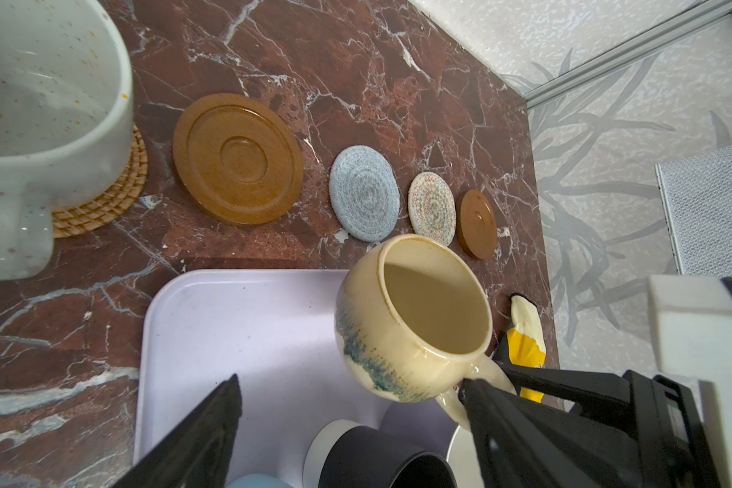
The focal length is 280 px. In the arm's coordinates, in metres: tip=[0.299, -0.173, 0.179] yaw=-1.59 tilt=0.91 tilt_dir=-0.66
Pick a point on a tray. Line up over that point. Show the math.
Tray: at (227, 322)
Going straight down, the gripper lands at: (221, 344)
Gap right in the picture ≈ 0.003 m
Gap up in the picture ≈ 0.015 m
Picture right, in the arm's axes = (cos(yaw), sin(yaw)) = (cos(-1.59), sin(-1.59)) = (-0.019, -1.000)
Picture up, in the arm's axes = (-sin(yaw), cos(yaw)) = (1.000, -0.019)
Move = gap right × picture right + gap up × picture up = 0.003 × (-0.019, -1.000) + 0.015 × (1.000, -0.019) = (0.015, -0.003) m
New position = tip + move = (0.299, -0.173) + (0.015, -0.003) = (0.314, -0.176) m
Distance to move = √(0.015² + (-0.003)²) = 0.015 m
Lined up already (within 0.02 m)? 0.015 < 0.02, so yes
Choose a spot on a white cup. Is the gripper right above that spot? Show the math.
White cup: at (41, 81)
Going straight down, the gripper lands at: (221, 344)
Gap right in the picture ≈ -0.120 m
Gap up in the picture ≈ 0.153 m
Picture right, in the arm's axes = (cos(yaw), sin(yaw)) = (cos(-1.59), sin(-1.59)) = (-0.019, -1.000)
Picture up, in the arm's axes = (-sin(yaw), cos(yaw)) = (1.000, -0.019)
Move = gap right × picture right + gap up × picture up = -0.120 × (-0.019, -1.000) + 0.153 × (1.000, -0.019) = (0.155, 0.117) m
New position = tip + move = (0.299, -0.173) + (0.155, 0.117) = (0.454, -0.056) m
Distance to move = √(0.155² + 0.117²) = 0.194 m
Lined up (within 0.02 m)? 0.194 ≥ 0.02, so no
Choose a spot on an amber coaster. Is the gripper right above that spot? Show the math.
Amber coaster: at (78, 220)
Going straight down, the gripper lands at: (221, 344)
Gap right in the picture ≈ -0.094 m
Gap up in the picture ≈ 0.078 m
Picture right, in the arm's axes = (cos(yaw), sin(yaw)) = (cos(-1.59), sin(-1.59)) = (-0.019, -1.000)
Picture up, in the arm's axes = (-sin(yaw), cos(yaw)) = (1.000, -0.019)
Move = gap right × picture right + gap up × picture up = -0.094 × (-0.019, -1.000) + 0.078 × (1.000, -0.019) = (0.080, 0.093) m
New position = tip + move = (0.299, -0.173) + (0.080, 0.093) = (0.379, -0.080) m
Distance to move = √(0.080² + 0.093²) = 0.123 m
Lined up (within 0.02 m)? 0.123 ≥ 0.02, so no
